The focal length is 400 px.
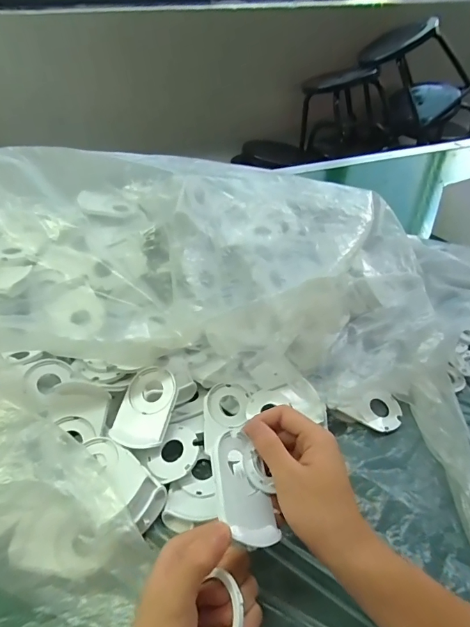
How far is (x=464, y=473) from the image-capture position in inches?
14.66

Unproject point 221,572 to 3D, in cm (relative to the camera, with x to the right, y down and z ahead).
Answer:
(-0.9, 18.0, 28.1)

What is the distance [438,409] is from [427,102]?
199.4 centimetres

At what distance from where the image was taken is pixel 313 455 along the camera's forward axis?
310 mm

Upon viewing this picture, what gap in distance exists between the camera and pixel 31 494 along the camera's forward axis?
371 mm

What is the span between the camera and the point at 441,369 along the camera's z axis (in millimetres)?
459

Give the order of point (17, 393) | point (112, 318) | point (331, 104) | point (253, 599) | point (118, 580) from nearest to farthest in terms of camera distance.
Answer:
point (253, 599), point (118, 580), point (17, 393), point (112, 318), point (331, 104)

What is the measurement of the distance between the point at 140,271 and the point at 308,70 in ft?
6.04

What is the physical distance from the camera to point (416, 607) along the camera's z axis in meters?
0.26

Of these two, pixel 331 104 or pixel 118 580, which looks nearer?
pixel 118 580

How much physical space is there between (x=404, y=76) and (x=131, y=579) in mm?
1929

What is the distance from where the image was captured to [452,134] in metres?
1.99

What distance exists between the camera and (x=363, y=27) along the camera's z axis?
168.8 cm

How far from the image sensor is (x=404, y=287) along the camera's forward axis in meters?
0.54

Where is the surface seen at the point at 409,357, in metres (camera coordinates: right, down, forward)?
(0.195, 0.048, 0.440)

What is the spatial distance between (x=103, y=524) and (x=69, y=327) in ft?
0.73

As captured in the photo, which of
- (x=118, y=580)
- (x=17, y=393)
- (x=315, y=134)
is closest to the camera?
(x=118, y=580)

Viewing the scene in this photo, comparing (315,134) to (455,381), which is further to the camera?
(315,134)

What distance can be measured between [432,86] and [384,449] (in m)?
2.01

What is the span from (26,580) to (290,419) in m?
0.25

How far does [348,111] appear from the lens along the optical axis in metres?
1.86

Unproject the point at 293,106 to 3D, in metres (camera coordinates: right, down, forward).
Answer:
(0.307, -1.084, 2.044)

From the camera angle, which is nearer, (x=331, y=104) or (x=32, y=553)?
(x=32, y=553)
